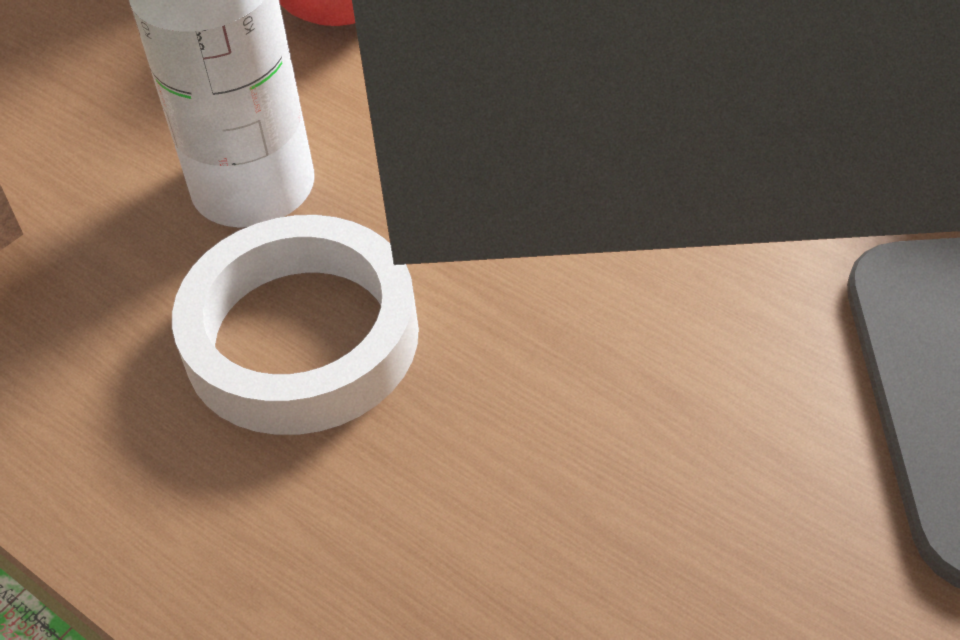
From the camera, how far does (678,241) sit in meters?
0.46

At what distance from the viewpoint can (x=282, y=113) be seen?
597 mm

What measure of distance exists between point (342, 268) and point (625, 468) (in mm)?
160

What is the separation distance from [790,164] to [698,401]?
0.15 meters

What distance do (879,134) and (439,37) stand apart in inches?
5.62

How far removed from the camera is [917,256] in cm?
58.5

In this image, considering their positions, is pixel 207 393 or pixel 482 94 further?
pixel 207 393

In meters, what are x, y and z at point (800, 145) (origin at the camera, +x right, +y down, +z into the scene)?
(0.101, -0.055, 0.425)

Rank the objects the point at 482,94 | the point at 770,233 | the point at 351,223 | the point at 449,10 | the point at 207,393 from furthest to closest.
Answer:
the point at 351,223 > the point at 207,393 > the point at 770,233 > the point at 482,94 > the point at 449,10

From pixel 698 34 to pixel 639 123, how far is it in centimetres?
3.7

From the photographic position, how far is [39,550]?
52.7 centimetres

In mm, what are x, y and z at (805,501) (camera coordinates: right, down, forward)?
(126, 70, 522)

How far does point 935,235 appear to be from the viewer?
23.83 inches

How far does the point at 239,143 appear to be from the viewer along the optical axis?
0.59 metres

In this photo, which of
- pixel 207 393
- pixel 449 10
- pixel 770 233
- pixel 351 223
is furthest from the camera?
pixel 351 223

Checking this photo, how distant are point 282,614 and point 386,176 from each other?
178 mm

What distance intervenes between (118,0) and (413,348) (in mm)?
309

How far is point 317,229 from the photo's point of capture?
0.60 meters

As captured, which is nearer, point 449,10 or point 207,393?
point 449,10

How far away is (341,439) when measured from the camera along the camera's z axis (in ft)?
1.81

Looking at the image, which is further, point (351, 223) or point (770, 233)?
point (351, 223)

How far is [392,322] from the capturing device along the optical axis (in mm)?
560

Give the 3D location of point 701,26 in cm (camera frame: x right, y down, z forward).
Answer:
(6.4, -8.4, 38.7)
